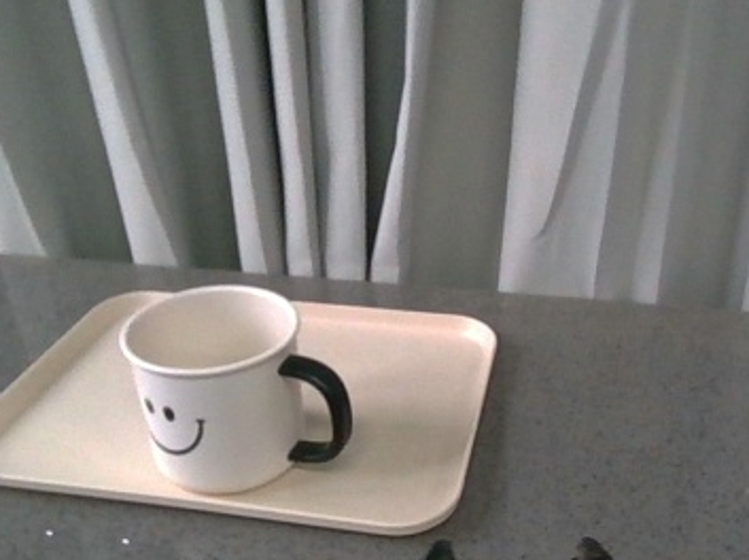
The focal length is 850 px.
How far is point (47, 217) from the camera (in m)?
0.737
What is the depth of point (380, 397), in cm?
55.1
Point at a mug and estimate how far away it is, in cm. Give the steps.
Location: (213, 331)
Edge pixels: (209, 288), (267, 481)
Size in pixels = √((267 − 209)² + (481 − 288)²) = 202 px
Actual size ≈ 12.0 cm
Depth = focal length × actual size ÷ size in pixels = 850 × 12.0 ÷ 202 = 50.5 cm
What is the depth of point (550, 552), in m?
0.431
